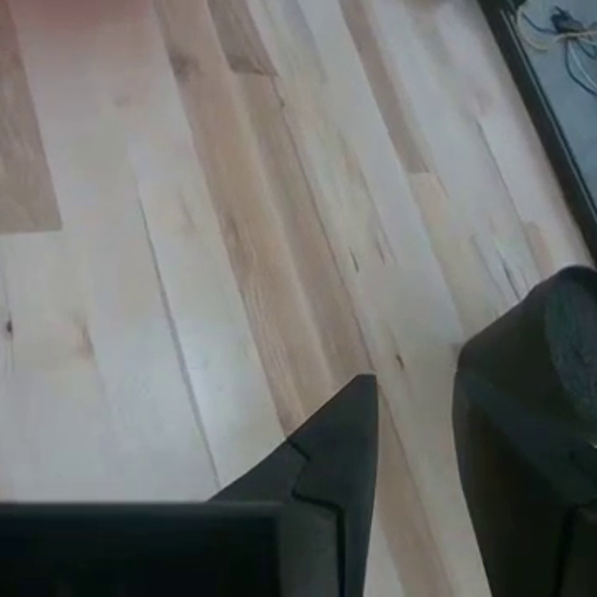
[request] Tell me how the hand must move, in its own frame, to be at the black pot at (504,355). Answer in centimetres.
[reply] right by 8.1, down by 10.4, forward by 22.9
